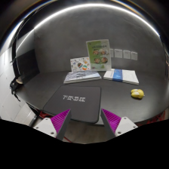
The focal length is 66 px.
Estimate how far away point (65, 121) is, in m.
0.109
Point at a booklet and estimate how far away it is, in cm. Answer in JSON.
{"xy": [81, 75], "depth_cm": 58.9}
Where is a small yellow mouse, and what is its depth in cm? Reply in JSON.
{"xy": [136, 94], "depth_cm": 27.7}
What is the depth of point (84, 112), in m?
0.266
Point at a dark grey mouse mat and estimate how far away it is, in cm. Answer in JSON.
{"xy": [74, 103], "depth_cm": 32.0}
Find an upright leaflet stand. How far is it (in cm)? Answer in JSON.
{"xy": [97, 54], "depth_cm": 57.5}
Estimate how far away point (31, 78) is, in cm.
80.1
